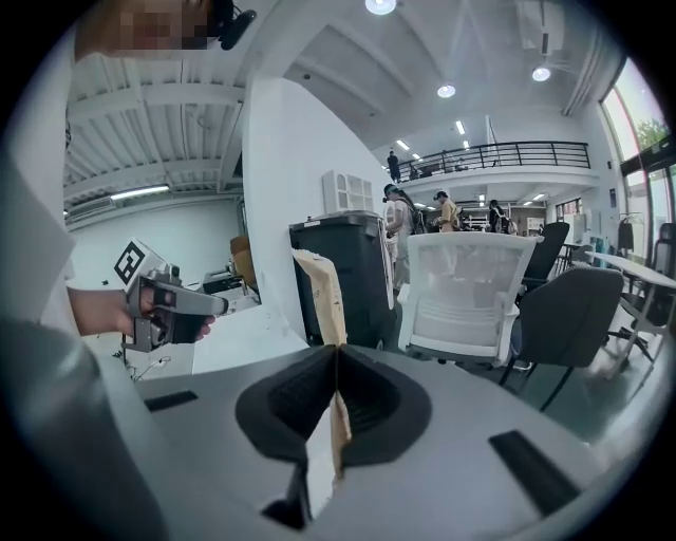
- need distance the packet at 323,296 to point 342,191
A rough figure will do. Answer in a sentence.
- Point 342,191 lies at a distance from the packet at 323,296 of about 242 centimeters.
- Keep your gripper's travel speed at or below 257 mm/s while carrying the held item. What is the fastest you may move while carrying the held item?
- You may move at up to 257 mm/s.
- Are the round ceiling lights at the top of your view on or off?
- The round ceiling lights are on.
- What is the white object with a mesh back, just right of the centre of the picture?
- It is an office chair.
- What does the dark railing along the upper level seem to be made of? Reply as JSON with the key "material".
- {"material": "metal"}
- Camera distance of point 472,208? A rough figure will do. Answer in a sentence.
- In camera coordinates, point 472,208 has a depth of 409 centimeters.
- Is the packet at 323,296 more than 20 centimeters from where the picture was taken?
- No
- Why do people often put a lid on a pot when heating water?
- A lid keeps heat in, so the water boils sooner.
